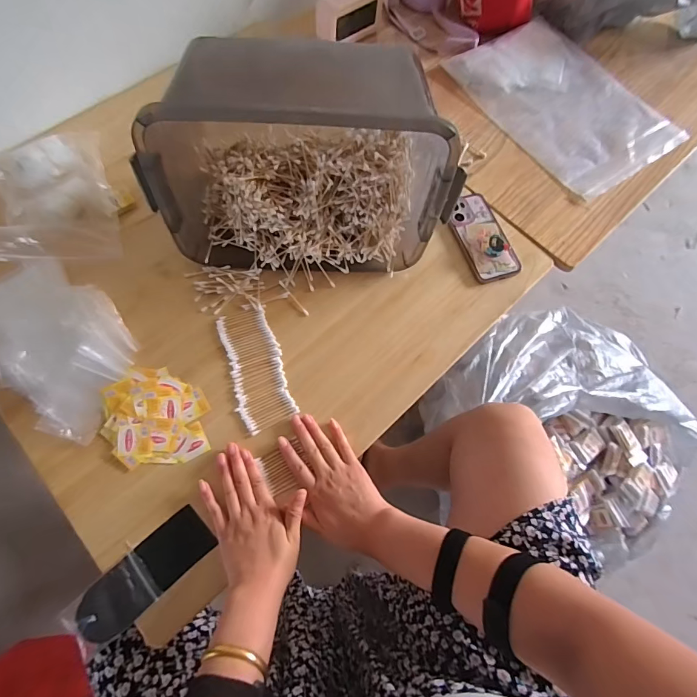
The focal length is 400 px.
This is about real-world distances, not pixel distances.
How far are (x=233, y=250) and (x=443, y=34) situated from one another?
2.329 ft

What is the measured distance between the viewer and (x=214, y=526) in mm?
482

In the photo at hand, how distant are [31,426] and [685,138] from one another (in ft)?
4.01

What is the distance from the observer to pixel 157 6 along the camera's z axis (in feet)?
2.18

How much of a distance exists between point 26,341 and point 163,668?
0.43 m

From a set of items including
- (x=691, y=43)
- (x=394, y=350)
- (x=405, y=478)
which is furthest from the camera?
(x=691, y=43)

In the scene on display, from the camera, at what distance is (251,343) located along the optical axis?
57.6 centimetres

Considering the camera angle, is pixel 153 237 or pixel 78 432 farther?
pixel 153 237

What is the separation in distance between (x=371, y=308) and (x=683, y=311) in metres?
1.25

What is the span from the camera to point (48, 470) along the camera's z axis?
49.0cm

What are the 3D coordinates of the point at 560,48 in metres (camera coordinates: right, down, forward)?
(0.448, -0.640, 0.865)

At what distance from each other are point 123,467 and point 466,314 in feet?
1.73

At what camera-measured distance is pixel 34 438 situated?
1.622ft

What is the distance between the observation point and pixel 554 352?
1.01 meters

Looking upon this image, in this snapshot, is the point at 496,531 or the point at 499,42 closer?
the point at 496,531

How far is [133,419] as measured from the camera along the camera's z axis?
20.48 inches

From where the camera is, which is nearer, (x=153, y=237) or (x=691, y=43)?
(x=153, y=237)

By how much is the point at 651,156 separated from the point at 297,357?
0.78m

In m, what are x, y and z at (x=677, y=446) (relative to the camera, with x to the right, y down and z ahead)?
(0.793, 0.236, 1.015)

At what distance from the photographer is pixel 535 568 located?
0.35m

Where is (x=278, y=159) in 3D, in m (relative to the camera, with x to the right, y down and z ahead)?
(-0.108, -0.288, 0.599)

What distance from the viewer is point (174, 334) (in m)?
0.57

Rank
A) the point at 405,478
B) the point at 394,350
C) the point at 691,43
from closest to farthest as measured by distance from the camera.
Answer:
the point at 394,350 < the point at 405,478 < the point at 691,43
